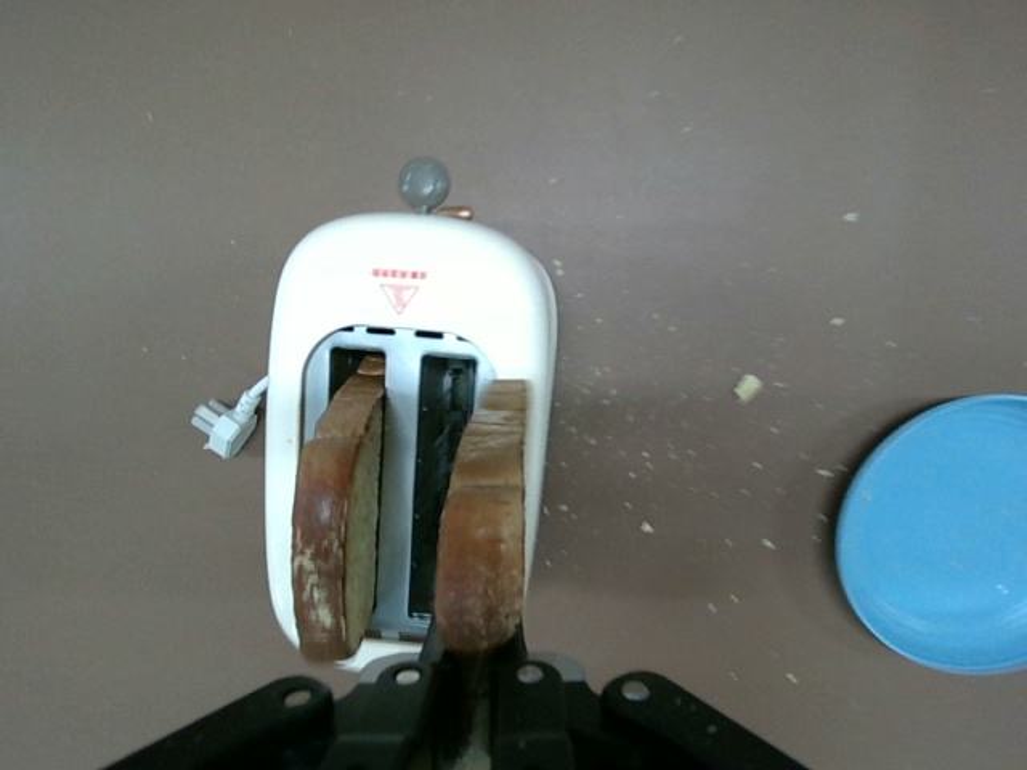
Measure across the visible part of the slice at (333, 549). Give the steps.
Actual span: about 11.0 cm
Edges: (329, 659), (341, 385)
Span in the image = sqrt((341 - 329)^2 + (659 - 385)^2) = 274 px
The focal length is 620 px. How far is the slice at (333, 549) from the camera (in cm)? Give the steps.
Distance = focal length * actual span / span in the image = 620 * 11.0 / 274 = 24.9 cm
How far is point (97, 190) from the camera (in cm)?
42.7
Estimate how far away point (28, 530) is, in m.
0.467
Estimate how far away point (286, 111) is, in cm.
41.4
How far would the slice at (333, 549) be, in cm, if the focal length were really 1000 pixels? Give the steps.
Distance = focal length * actual span / span in the image = 1000 * 11.0 / 274 = 40.1 cm
